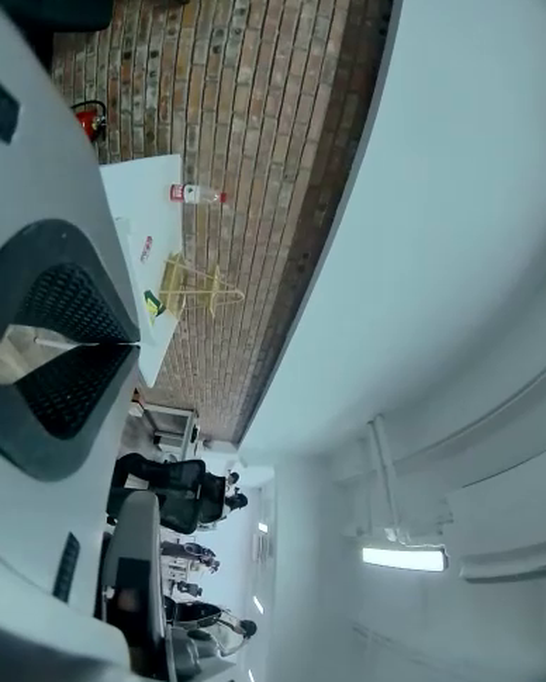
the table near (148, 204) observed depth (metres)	0.5
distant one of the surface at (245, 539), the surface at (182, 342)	surface at (245, 539)
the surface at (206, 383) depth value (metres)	1.8
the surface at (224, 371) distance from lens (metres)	1.7
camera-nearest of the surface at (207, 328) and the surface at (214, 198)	surface at (214, 198)
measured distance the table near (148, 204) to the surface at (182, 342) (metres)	1.1
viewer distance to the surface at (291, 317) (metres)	1.3
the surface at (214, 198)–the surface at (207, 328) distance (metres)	0.9
